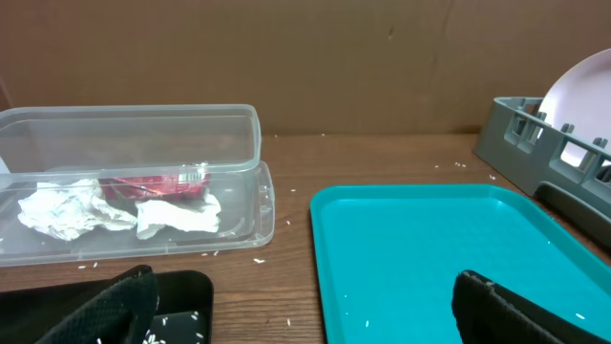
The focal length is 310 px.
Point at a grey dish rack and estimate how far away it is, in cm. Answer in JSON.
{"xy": [520, 146], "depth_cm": 47.4}
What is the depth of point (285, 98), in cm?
58.9
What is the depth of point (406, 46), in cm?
56.1
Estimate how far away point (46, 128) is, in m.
0.413
